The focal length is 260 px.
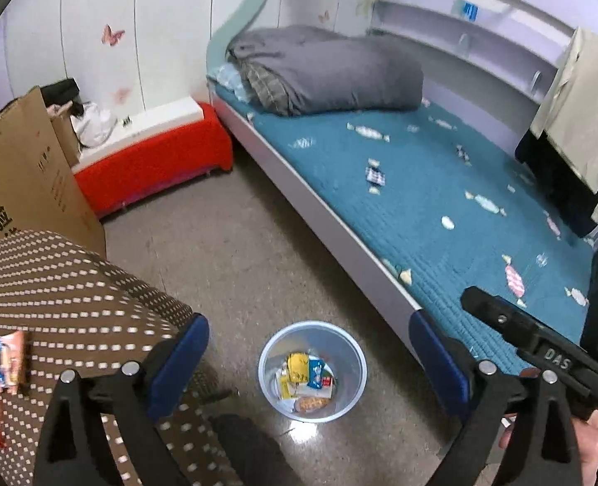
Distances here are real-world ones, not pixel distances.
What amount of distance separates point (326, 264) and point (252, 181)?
24.01 inches

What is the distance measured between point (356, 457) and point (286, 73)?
4.328 feet

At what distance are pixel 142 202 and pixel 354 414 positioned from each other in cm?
135.4

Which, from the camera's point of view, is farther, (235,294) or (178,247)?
(178,247)

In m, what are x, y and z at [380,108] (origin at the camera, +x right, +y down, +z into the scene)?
(0.384, -0.642, 1.045)

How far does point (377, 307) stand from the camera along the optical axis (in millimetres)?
602

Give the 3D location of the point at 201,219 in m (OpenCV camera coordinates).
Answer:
(-0.453, -0.110, 1.119)

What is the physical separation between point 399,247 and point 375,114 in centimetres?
76.1

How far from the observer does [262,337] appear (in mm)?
815

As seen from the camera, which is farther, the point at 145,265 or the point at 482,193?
the point at 145,265

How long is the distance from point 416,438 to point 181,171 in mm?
1495

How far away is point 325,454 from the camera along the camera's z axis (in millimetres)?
579

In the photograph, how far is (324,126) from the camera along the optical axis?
2.863ft

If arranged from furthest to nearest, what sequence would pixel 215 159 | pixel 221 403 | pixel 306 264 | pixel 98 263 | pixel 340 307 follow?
pixel 215 159 → pixel 306 264 → pixel 340 307 → pixel 221 403 → pixel 98 263

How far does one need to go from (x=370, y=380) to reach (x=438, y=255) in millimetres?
483

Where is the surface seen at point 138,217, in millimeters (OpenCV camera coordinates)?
(-810, -126, 1097)

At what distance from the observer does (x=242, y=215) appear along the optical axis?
1143 millimetres

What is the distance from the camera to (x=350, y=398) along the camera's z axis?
507mm

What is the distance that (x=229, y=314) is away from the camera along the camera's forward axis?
85.8 cm

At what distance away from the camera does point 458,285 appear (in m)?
0.48

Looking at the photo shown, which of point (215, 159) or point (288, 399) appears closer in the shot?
point (288, 399)

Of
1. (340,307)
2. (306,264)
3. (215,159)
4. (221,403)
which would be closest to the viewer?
(221,403)

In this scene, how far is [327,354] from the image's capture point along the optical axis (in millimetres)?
697
